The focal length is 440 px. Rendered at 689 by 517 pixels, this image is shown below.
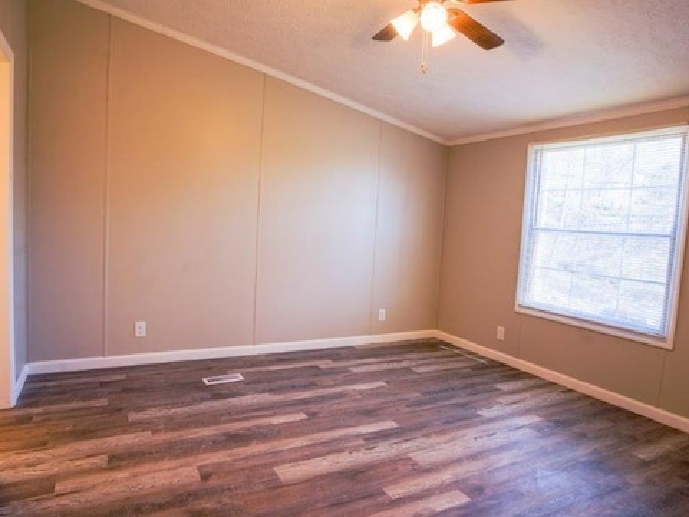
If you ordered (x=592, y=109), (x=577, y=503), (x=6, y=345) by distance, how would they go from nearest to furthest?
(x=577, y=503), (x=6, y=345), (x=592, y=109)

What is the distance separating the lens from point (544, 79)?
3200 mm

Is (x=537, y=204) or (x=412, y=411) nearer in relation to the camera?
(x=412, y=411)

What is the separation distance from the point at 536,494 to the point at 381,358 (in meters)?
2.22

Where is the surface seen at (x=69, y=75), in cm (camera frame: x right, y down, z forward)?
(-211, -140, 329)

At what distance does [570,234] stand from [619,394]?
1.36 metres

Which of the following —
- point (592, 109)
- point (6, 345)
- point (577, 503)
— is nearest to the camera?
point (577, 503)

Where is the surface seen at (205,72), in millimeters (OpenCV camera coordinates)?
(-1210, -1618, 3771)

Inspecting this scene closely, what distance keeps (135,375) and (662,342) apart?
403 cm

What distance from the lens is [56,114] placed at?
3.27 meters

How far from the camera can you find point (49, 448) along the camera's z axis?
2.35m

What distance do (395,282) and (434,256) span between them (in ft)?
2.04

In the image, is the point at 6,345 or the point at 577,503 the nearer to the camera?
the point at 577,503

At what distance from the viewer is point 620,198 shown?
3.52 metres

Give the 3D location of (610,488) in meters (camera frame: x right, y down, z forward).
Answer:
(1.41, 1.22, 2.34)

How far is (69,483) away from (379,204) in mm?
3626

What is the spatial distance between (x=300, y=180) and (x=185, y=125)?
45.3 inches

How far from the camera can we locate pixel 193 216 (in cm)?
381

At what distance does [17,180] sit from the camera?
9.62 ft

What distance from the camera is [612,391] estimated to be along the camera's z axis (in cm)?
355

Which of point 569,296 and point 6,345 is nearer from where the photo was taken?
point 6,345

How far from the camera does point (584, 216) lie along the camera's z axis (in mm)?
3809

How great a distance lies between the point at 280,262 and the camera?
4.26m
